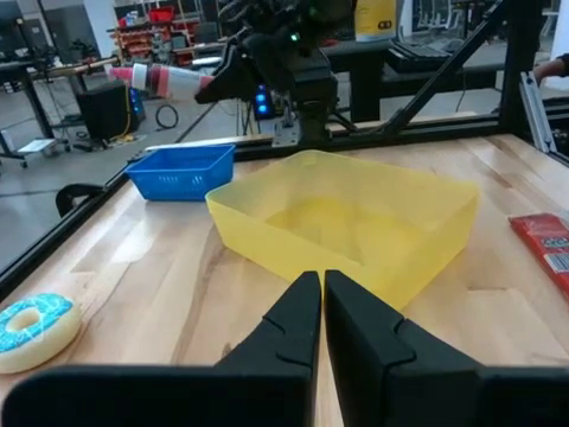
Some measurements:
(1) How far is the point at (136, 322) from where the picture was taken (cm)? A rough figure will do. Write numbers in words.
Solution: thirty-seven centimetres
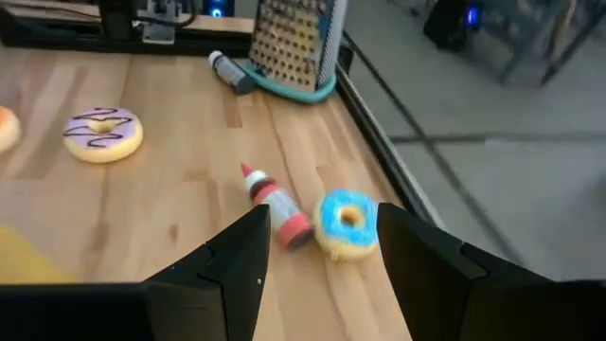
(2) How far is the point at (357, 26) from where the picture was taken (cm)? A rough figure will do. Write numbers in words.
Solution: three hundred four centimetres
